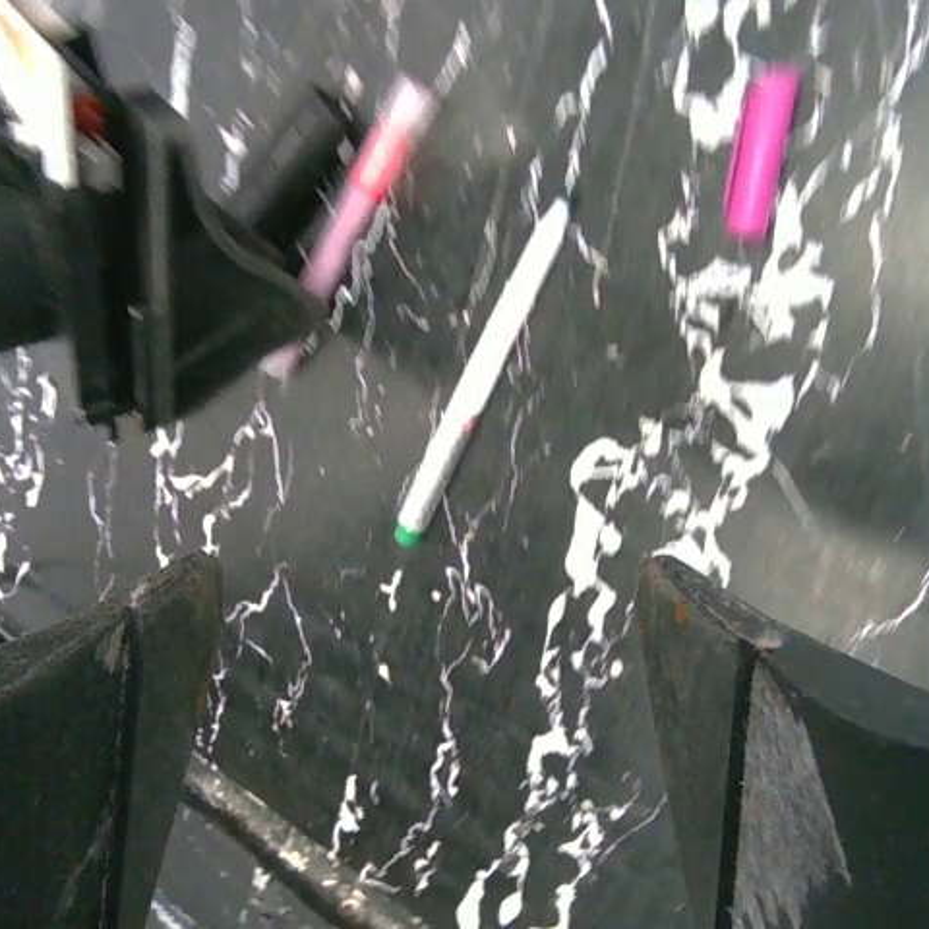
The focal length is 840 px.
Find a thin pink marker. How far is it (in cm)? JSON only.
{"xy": [773, 88], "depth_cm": 21.8}
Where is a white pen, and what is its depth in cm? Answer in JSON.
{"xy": [488, 359], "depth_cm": 27.6}
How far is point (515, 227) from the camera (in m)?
0.273
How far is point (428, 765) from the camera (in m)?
0.323
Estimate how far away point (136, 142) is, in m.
0.199
